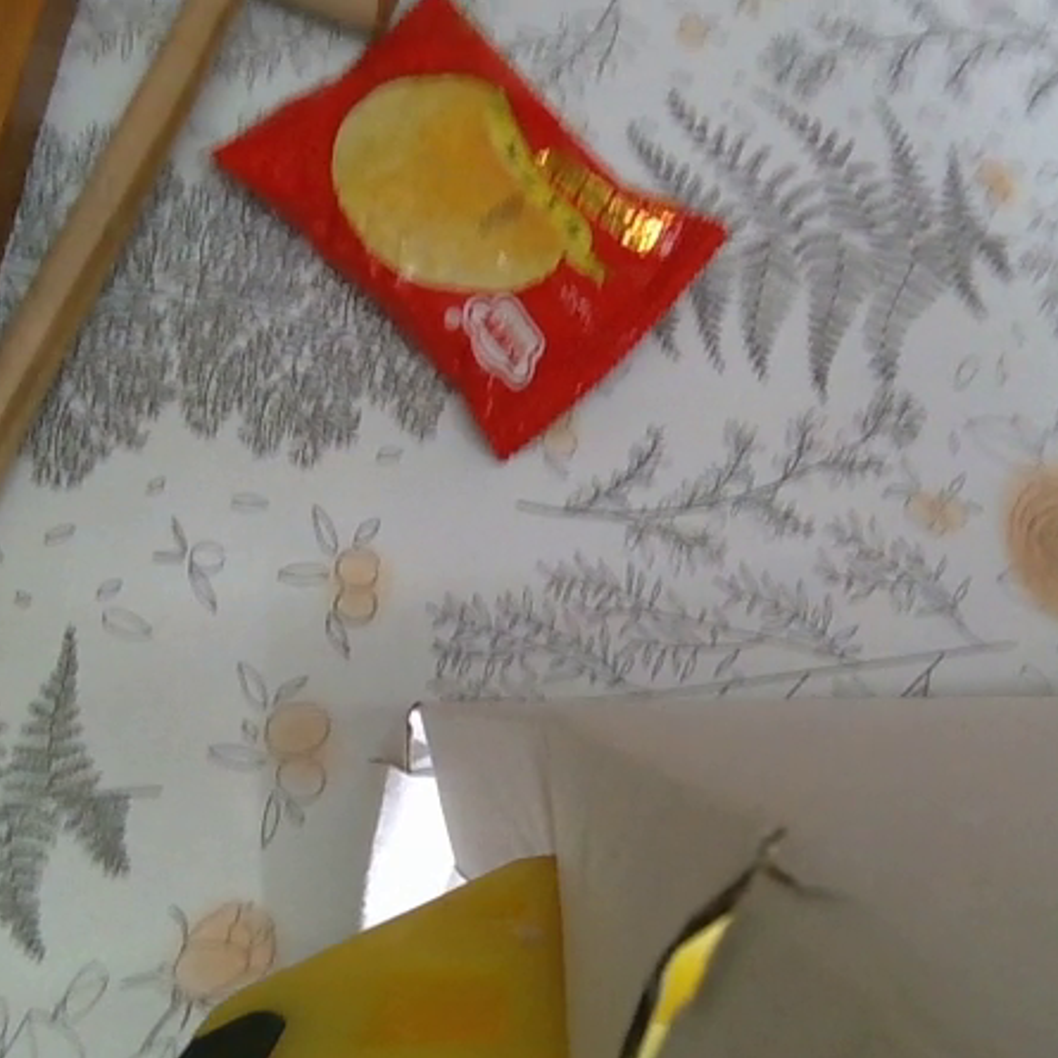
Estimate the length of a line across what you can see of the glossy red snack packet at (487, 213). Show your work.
Real size ≈ 9.7 cm
Endpoints: (350, 71), (624, 355)
Apparent size = √((624 − 350)² + (355 − 71)²) = 395 px
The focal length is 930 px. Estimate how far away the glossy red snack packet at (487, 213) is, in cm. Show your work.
Distance = focal length × real size / apparent size = 930 × 9.7 / 395 = 22.8 cm
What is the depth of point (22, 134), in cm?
20.5
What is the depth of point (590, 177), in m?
0.24
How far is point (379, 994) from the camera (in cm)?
6.9
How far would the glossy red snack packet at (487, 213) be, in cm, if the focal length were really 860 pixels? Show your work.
Distance = focal length × real size / apparent size = 860 × 9.7 / 395 = 21.1 cm
